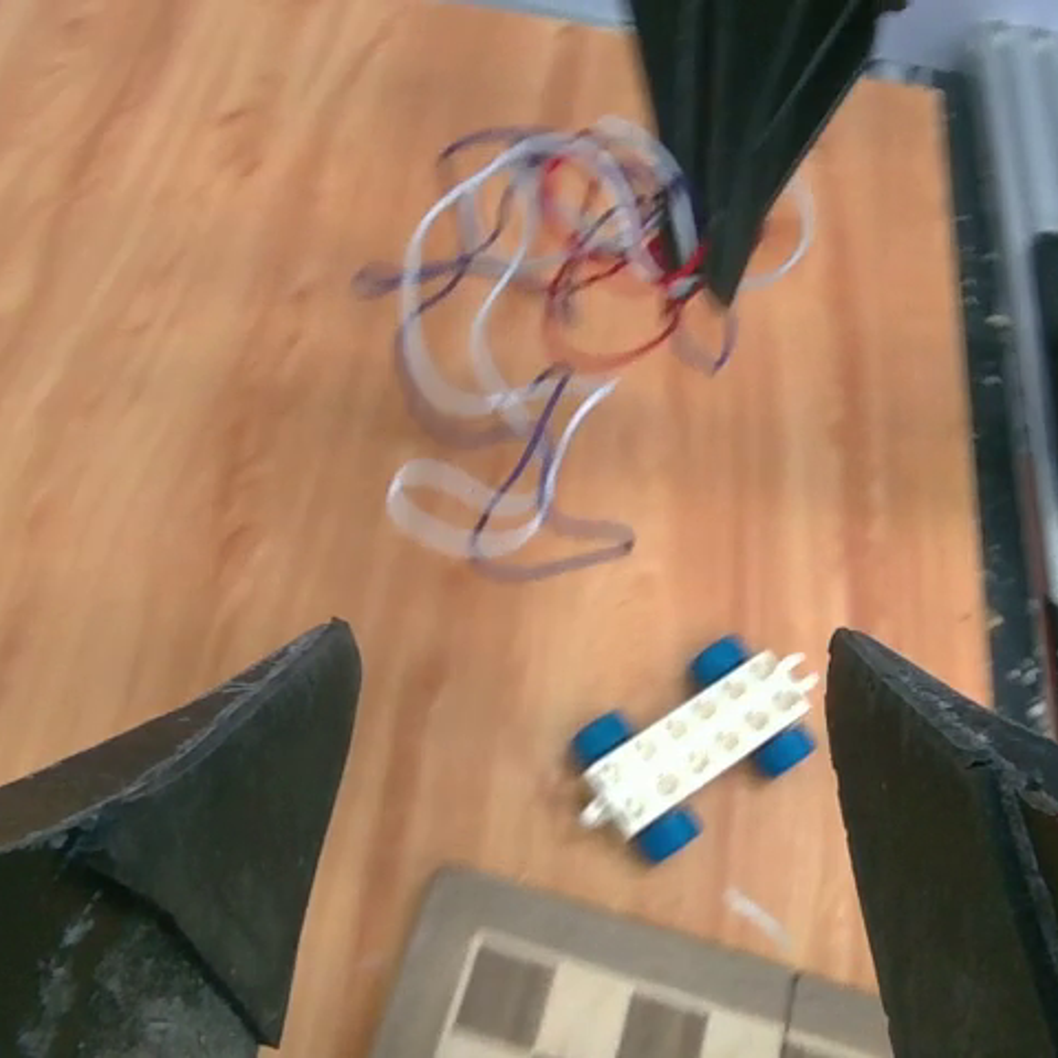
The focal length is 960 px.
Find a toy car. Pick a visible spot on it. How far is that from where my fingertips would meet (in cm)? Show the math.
Where the fingertips would meet: pixel (587, 649), depth ≈ 14.9 cm
Toy car: pixel (653, 765), depth ≈ 38.9 cm
Ahead = object depth − fingertip depth = 38.9 − 14.9 = 24.0 cm
Right of the fingertips ≈ 2.4 cm
Down from the fingertips ≈ 7.6 cm
Straight-line distance = √(ahead² + right² + down²) = √(24.0² + 2.4² + 7.6²) = 25.3 cm
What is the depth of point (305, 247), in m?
0.521
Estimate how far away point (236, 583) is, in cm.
43.1
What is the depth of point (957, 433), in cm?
52.2
